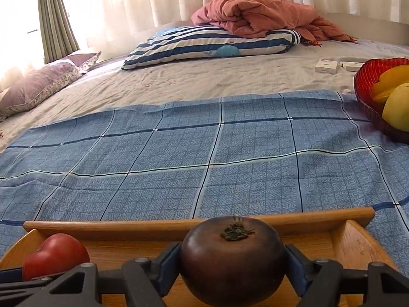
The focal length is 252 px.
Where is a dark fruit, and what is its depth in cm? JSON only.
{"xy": [232, 262], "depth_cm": 10.8}
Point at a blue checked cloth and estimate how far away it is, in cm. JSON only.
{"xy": [168, 157], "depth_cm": 31.9}
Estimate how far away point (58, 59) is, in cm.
107.3
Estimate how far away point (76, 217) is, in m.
0.253
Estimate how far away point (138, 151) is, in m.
0.340
